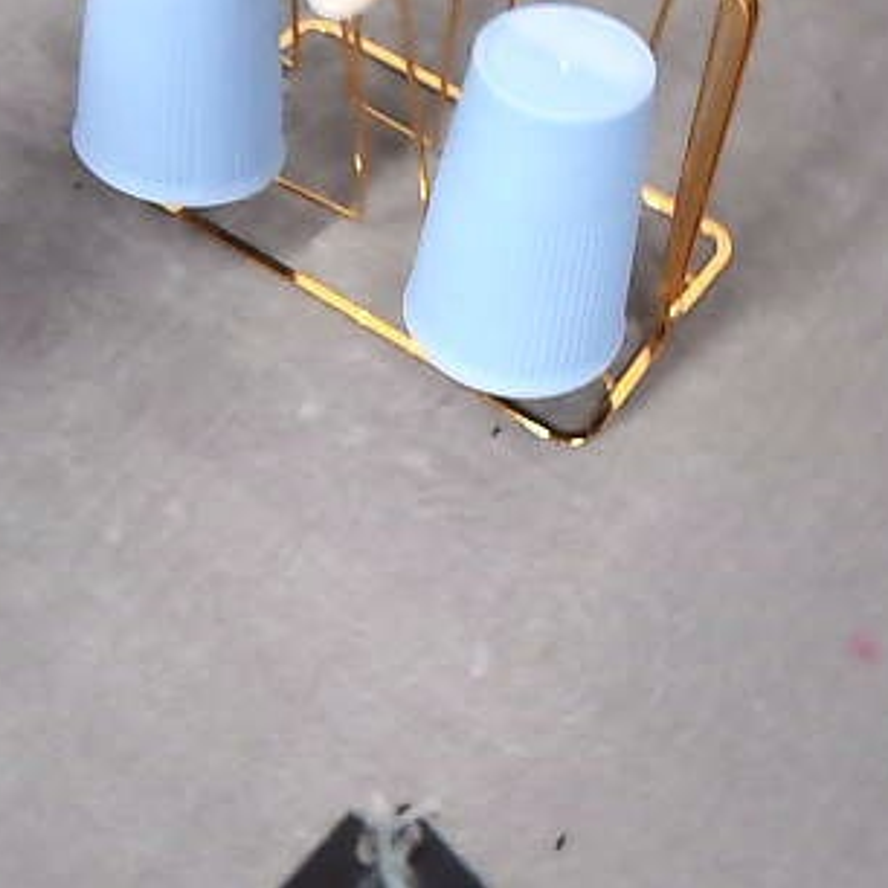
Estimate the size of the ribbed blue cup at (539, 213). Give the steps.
True size ~ 12.4 cm
Opposite edges: (495, 393), (590, 10)
Size in pixels = sqrt((590 - 495)**2 + (393 - 10)**2) = 395 px
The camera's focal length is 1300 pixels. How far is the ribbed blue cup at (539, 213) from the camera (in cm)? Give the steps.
Distance = focal length * true size / size in pixels = 1300 * 12.4 / 395 = 40.8 cm
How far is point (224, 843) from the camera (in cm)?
43.9
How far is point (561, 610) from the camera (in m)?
0.475
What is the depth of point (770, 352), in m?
0.523
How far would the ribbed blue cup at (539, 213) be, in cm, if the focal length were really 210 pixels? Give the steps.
Distance = focal length * true size / size in pixels = 210 * 12.4 / 395 = 6.6 cm
